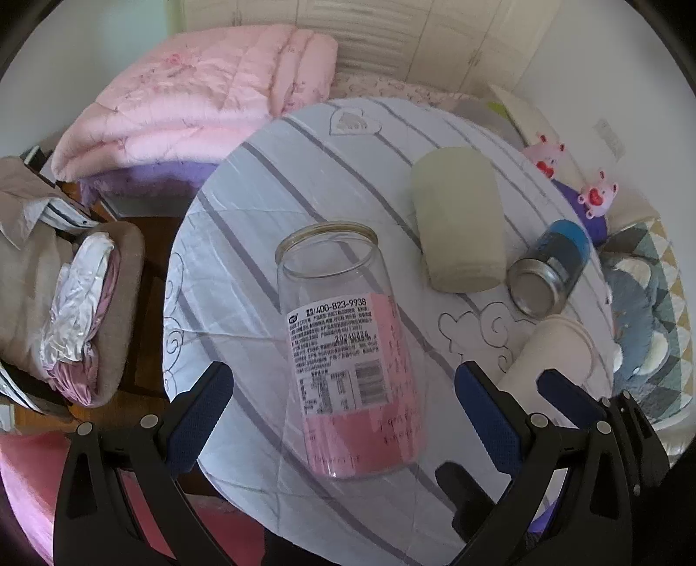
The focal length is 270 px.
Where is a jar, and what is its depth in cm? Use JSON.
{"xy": [346, 341], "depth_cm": 12.0}
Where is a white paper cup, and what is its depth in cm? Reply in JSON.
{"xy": [559, 342], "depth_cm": 15.0}
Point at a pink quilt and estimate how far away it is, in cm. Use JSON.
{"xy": [206, 89], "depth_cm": 51.9}
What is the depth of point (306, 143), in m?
0.248
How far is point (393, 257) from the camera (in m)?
0.214
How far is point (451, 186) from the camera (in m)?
0.176
